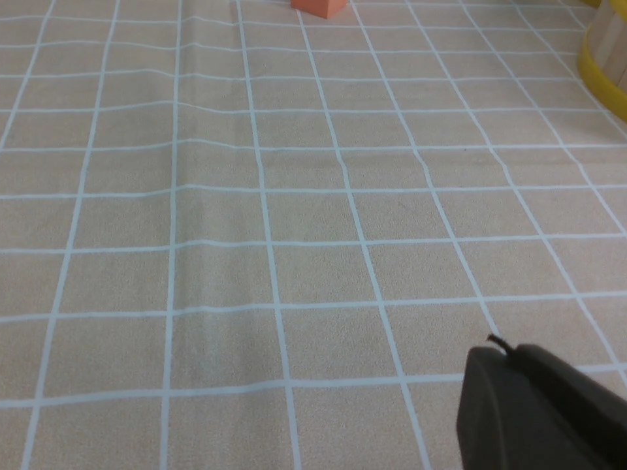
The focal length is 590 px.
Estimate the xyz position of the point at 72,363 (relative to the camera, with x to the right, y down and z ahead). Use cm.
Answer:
(-9.9, 5.3, 23.6)

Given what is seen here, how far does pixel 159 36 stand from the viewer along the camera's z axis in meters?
0.434

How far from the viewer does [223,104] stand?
14.92 inches

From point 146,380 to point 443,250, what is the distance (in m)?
0.159

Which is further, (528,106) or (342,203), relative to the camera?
(528,106)

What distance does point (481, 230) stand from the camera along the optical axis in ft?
1.048

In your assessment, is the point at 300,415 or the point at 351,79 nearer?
the point at 300,415

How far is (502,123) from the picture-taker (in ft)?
1.291

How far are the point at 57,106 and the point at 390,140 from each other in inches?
8.19

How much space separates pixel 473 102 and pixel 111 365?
0.965 feet

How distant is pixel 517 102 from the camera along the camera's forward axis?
41.2 cm

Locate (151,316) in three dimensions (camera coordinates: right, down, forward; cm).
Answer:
(-7.2, 3.6, 25.7)

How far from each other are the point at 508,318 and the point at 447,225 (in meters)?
0.062

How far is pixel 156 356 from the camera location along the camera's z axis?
0.797ft

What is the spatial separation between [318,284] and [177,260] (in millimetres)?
69

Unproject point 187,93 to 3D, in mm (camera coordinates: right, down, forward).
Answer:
(-82, -93, 383)

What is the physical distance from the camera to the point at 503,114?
1.317ft

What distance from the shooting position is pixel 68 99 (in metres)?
0.366

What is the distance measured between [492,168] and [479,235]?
0.202 ft

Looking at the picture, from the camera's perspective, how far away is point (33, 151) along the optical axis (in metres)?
0.327

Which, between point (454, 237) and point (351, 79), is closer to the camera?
point (454, 237)

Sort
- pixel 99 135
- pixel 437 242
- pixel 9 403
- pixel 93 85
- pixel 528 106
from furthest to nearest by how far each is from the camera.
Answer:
pixel 528 106, pixel 93 85, pixel 99 135, pixel 437 242, pixel 9 403

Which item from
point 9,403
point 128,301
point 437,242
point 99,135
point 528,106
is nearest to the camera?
point 9,403
